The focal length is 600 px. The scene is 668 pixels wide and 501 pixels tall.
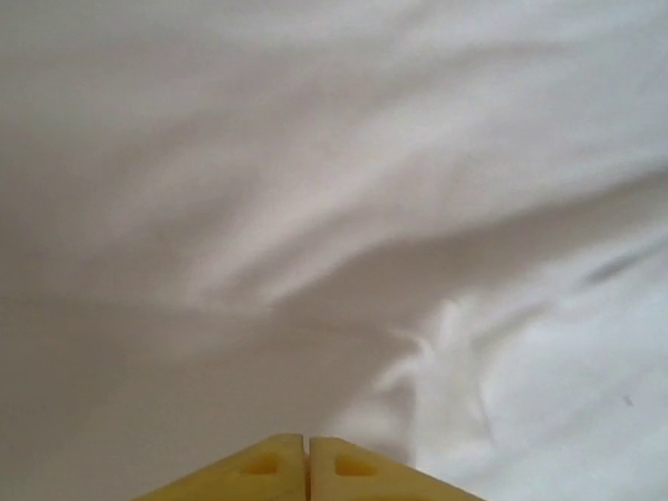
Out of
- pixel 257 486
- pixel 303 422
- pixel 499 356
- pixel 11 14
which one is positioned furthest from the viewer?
pixel 499 356

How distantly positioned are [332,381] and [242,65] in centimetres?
9.1

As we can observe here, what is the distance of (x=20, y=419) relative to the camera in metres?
0.142

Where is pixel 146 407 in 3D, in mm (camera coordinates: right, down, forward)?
(-49, 41, 152)

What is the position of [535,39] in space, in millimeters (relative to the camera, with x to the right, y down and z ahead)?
(63, -67, 191)

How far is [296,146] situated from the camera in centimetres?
16.5

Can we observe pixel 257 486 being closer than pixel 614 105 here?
Yes

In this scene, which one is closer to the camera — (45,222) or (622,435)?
(45,222)

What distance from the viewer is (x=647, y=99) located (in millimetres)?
206

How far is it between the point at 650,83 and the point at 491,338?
104mm

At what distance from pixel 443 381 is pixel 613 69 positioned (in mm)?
117

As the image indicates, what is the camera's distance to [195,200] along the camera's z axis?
15.6 cm

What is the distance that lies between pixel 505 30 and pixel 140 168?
0.119 m

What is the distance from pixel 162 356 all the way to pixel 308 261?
47mm

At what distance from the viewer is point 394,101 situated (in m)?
0.175

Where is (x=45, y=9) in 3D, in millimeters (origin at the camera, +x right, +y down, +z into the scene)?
(-72, -60, 143)

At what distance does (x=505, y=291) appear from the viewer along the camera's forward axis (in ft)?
0.614

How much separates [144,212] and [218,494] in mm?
96

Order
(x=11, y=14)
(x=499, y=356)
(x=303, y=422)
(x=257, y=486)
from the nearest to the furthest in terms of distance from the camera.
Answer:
1. (x=257, y=486)
2. (x=11, y=14)
3. (x=303, y=422)
4. (x=499, y=356)

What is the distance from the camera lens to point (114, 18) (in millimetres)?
149

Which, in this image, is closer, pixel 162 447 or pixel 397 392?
pixel 162 447

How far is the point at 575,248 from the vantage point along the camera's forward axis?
19.6cm

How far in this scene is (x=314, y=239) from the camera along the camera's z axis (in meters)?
0.166
